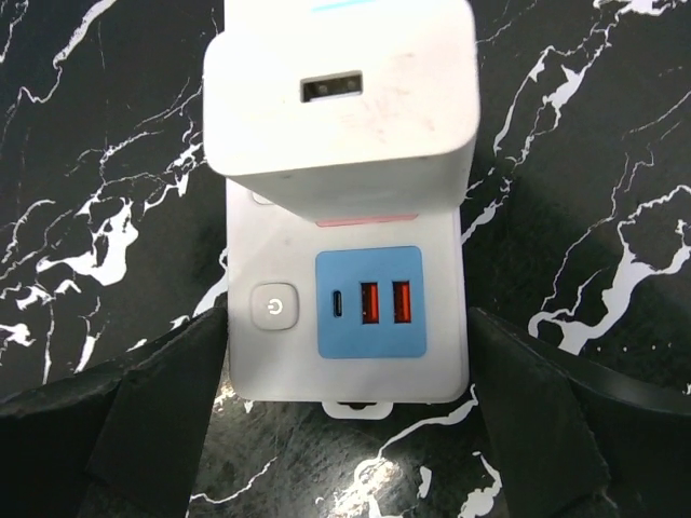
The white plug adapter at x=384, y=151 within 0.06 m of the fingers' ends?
No.
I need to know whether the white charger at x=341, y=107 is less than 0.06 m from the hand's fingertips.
No.
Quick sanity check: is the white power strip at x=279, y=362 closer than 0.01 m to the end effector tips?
No.
